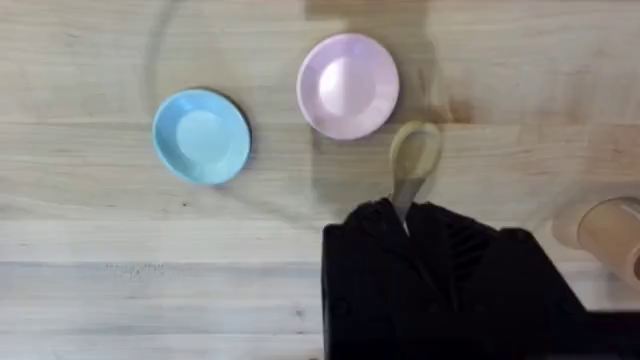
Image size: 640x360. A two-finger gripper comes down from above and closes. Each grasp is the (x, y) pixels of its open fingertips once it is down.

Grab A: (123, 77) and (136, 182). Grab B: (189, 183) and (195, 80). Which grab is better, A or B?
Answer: B

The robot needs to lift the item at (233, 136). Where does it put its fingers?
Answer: [[162, 95], [243, 174]]

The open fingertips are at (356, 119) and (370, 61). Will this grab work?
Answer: No

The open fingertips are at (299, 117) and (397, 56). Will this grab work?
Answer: Yes

